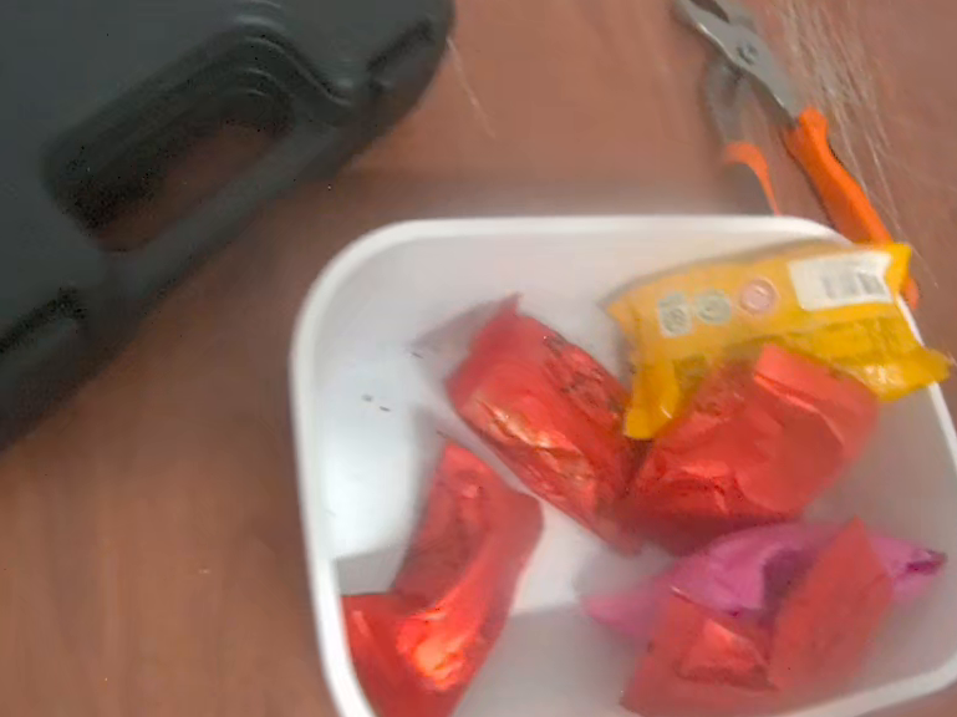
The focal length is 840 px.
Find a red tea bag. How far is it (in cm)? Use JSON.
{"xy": [773, 426], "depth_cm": 29.4}
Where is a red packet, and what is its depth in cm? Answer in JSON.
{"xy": [424, 627], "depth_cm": 25.6}
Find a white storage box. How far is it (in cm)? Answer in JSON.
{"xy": [391, 301], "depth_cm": 29.4}
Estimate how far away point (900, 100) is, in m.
0.491
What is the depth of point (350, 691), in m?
0.216
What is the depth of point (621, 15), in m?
0.441
